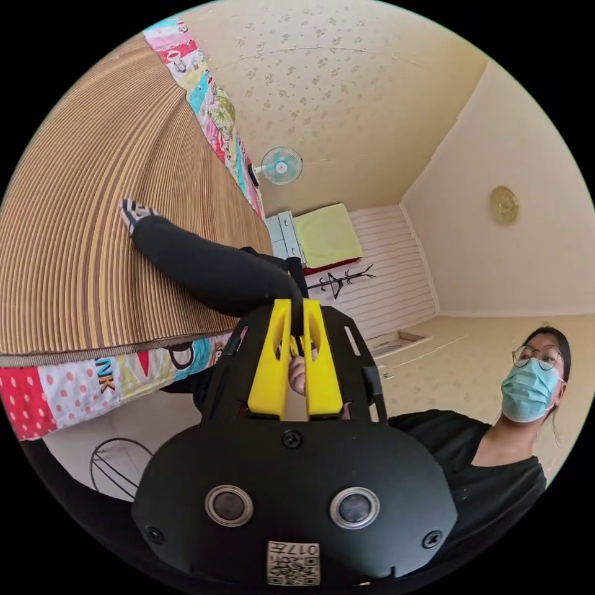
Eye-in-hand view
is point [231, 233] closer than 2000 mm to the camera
Yes.
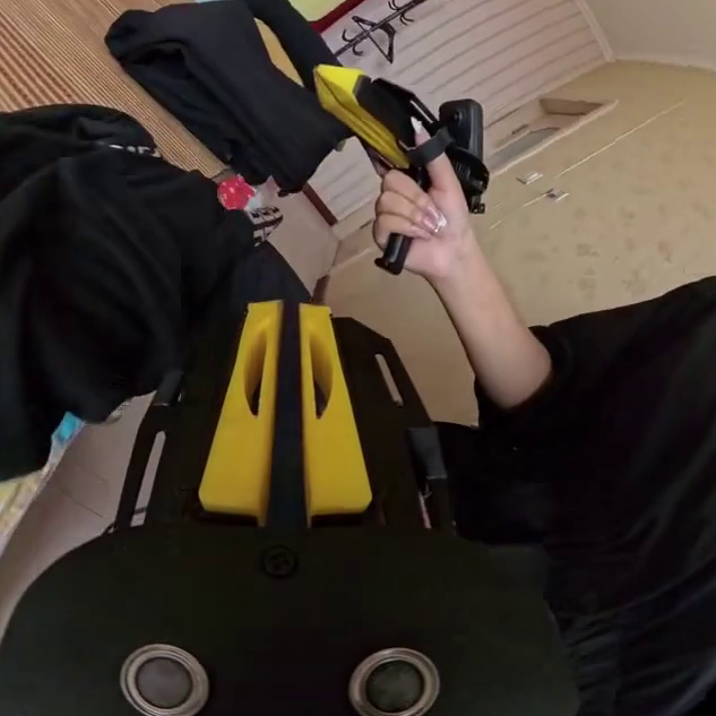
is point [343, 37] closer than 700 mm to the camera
No.
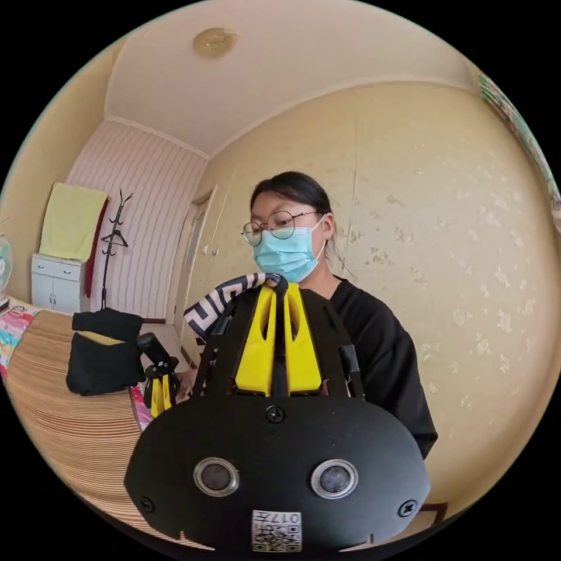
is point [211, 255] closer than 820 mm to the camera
No.
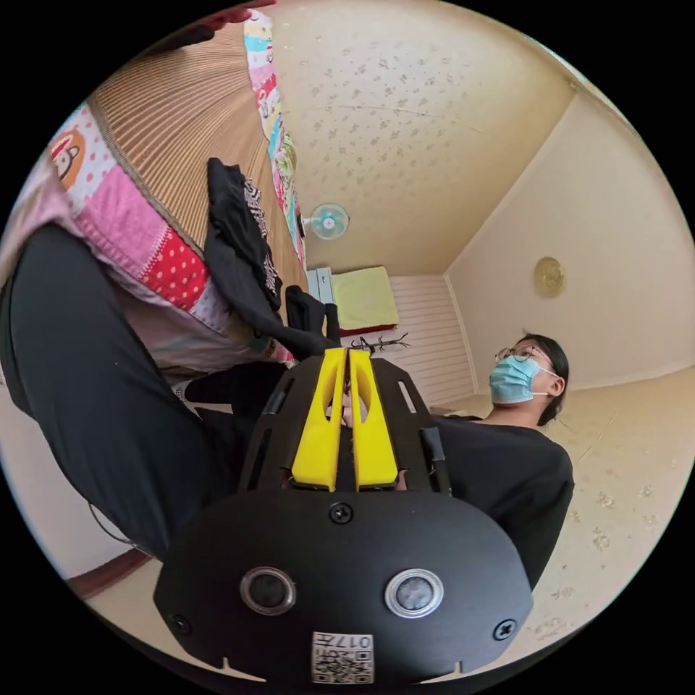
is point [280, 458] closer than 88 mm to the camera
Yes.
